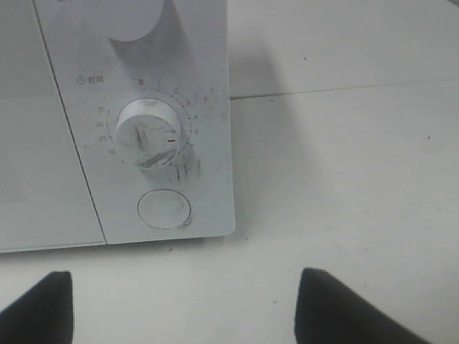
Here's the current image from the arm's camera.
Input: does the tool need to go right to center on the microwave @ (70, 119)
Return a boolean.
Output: False
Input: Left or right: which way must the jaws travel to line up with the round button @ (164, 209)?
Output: Left, judging by the image.
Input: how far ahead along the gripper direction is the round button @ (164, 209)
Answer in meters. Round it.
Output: Roughly 0.17 m.
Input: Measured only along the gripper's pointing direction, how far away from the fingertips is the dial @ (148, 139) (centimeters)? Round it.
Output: Roughly 13 cm.
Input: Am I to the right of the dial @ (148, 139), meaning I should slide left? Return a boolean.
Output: True
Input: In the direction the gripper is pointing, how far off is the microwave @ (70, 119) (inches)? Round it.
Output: Estimated 6 in.
